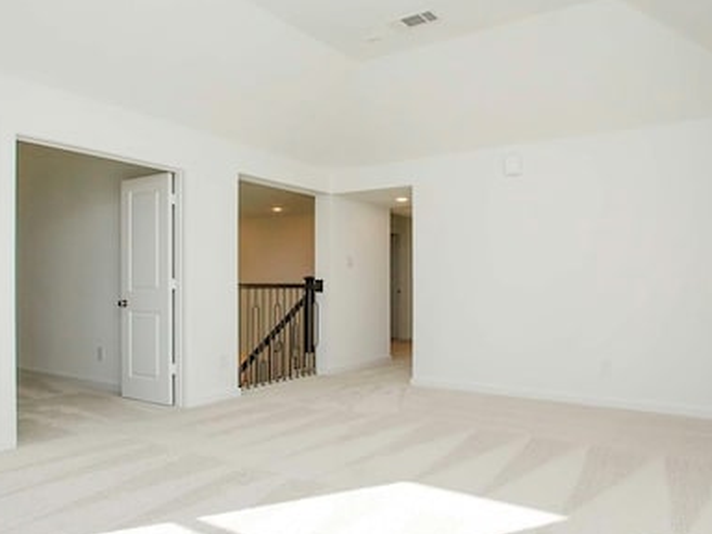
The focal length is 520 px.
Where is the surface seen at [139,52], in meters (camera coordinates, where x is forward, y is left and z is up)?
(3.86, 1.57, 1.56)

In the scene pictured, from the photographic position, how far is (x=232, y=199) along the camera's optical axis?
5.29 meters

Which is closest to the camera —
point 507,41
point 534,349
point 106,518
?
point 106,518

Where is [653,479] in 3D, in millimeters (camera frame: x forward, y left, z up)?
(2919, -1684, -1202)

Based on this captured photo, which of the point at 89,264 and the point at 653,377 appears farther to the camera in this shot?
the point at 89,264

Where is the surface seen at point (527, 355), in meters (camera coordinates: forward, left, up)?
(5.19, -1.72, -0.88)

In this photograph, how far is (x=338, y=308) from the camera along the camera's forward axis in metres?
6.54

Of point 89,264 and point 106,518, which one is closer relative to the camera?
point 106,518

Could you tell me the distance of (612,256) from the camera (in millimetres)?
4794

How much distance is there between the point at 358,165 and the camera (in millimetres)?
6384

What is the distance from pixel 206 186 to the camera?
5017 mm

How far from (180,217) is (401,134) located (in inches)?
96.0

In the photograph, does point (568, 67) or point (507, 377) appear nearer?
point (568, 67)

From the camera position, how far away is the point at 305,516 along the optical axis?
96.6 inches

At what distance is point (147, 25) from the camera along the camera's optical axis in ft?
12.1

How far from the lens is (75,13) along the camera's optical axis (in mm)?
3394

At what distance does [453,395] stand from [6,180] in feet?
13.8

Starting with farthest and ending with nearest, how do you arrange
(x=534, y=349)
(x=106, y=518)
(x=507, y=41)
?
(x=534, y=349)
(x=507, y=41)
(x=106, y=518)

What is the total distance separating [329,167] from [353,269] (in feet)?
4.41

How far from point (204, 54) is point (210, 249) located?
1.77m

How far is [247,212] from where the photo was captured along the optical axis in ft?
34.0

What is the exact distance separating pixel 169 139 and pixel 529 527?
408 cm

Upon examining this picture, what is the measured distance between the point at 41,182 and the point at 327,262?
3592 millimetres
